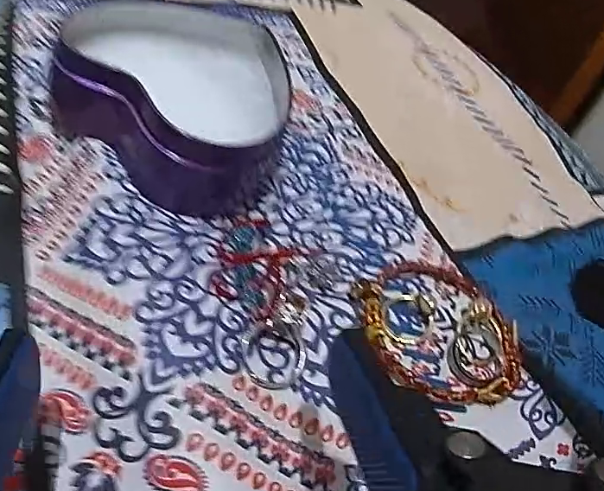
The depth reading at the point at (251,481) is 13 centimetres.
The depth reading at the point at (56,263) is 16 centimetres.
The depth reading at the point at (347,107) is 27 centimetres.
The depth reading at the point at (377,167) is 24 centimetres.
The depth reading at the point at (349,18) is 35 centimetres.
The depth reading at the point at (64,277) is 16 centimetres.
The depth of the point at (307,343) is 17 centimetres.
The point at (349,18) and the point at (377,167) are 16 centimetres apart.
